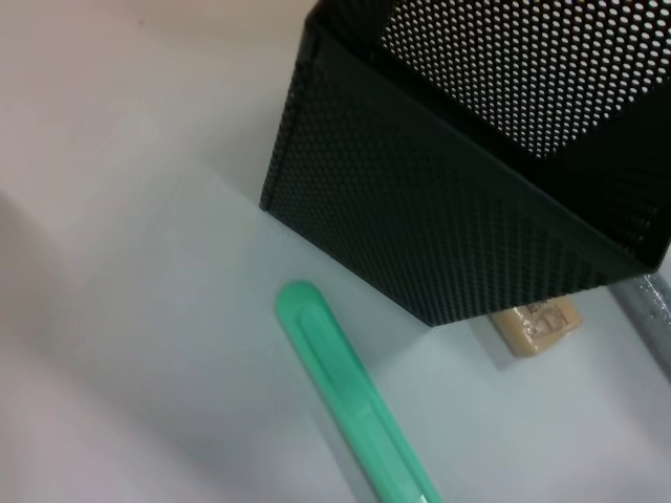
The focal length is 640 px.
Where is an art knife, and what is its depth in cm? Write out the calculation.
Pixel: (351, 398)
Edges: (330, 413), (374, 387)
Size in the image = sqrt((374 - 330)**2 + (413 - 387)**2) = 51 px
True size ~ 1.6 cm
Depth = focal length * true size / size in the image = 640 * 1.6 / 51 = 20.1 cm
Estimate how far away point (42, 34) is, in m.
0.216
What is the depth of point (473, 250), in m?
0.146
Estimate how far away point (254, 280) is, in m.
0.210
